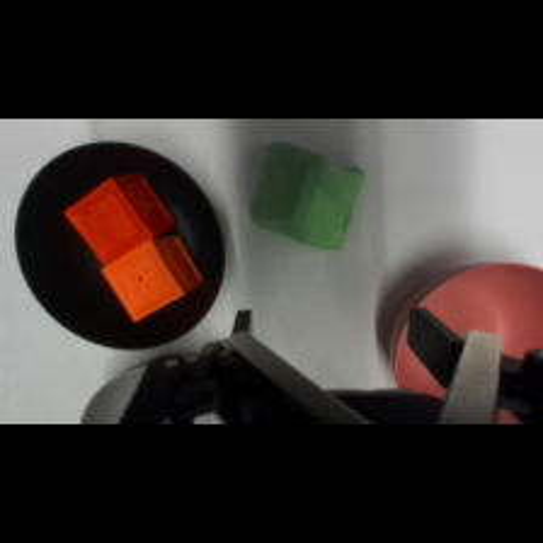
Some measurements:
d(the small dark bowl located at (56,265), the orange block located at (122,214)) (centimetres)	8.8
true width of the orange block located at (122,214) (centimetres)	7.0
